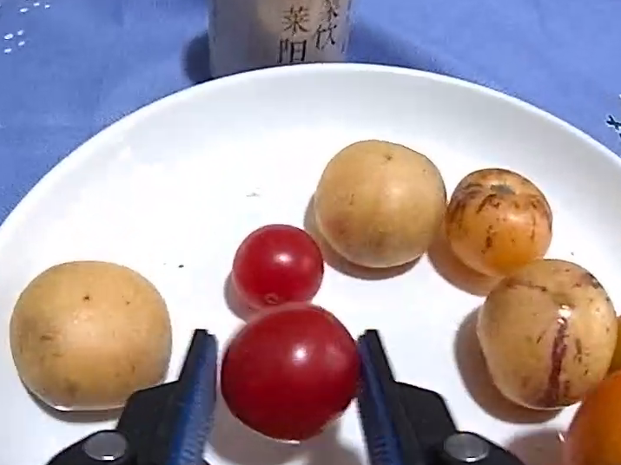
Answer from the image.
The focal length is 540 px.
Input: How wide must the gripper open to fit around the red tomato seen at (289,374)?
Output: 1.1 inches
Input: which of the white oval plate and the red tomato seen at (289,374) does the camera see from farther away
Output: the white oval plate
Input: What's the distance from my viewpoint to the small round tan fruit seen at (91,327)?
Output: 4.8 inches
